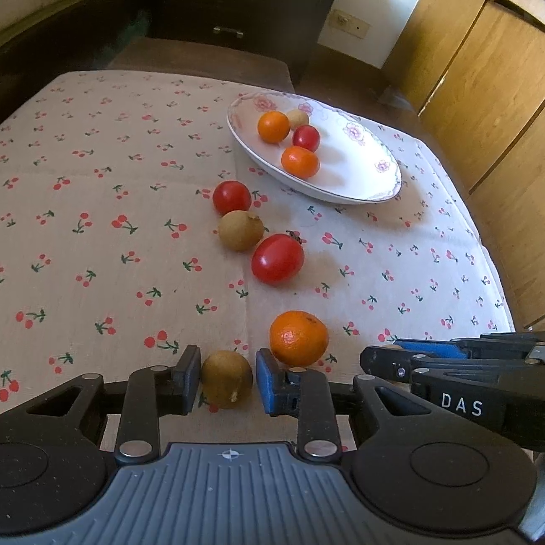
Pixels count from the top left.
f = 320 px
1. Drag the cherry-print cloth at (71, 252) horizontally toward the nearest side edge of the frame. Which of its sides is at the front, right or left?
left
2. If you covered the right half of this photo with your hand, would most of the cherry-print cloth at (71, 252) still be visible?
yes
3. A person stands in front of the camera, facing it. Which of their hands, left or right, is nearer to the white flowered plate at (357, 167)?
left
